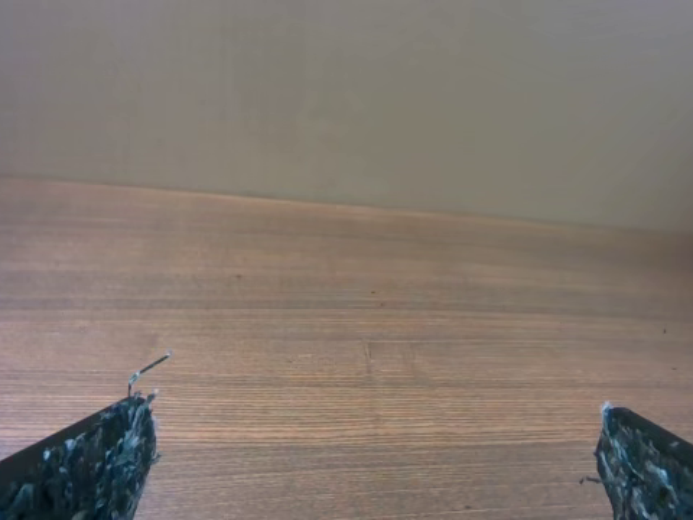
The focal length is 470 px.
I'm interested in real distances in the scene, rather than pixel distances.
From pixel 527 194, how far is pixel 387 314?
344 mm

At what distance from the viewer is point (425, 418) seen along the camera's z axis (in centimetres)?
32.5

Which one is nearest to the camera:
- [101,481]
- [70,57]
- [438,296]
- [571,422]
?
[101,481]

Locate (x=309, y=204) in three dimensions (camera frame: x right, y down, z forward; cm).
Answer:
(-4.7, -7.3, 62.2)

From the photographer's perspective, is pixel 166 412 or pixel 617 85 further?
pixel 617 85

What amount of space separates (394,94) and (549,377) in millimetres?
376

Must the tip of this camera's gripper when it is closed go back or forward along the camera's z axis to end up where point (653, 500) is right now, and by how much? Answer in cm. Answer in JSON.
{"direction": "back", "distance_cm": 1.9}

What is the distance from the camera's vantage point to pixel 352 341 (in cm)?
39.0

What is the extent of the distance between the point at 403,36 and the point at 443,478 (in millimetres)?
470

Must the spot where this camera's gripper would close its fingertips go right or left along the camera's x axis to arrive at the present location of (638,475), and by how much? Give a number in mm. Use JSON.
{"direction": "right", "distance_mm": 45}

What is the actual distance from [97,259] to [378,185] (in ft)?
1.123

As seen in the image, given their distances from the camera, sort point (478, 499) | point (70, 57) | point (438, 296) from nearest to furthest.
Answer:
1. point (478, 499)
2. point (438, 296)
3. point (70, 57)

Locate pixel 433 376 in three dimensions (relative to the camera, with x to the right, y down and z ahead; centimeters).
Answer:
(6.9, 9.1, 36.3)

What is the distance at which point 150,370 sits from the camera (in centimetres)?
33.8

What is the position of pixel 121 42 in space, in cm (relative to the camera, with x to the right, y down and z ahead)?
(-24.3, -23.7, 52.8)

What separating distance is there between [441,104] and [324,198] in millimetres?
194

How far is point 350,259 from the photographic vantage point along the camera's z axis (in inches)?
20.00

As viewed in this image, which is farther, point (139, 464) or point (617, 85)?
point (617, 85)

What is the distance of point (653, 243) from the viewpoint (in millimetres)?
654

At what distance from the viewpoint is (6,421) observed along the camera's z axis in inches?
11.47

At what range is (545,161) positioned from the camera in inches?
24.65

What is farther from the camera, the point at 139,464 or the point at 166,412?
the point at 166,412

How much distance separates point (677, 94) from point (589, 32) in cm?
16.4

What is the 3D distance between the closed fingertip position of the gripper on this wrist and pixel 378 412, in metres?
0.242

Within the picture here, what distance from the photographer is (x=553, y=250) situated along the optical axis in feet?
1.936

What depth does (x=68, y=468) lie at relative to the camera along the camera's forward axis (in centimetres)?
7.3

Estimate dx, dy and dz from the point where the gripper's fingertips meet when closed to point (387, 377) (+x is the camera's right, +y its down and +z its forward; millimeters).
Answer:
(25, 56, 261)
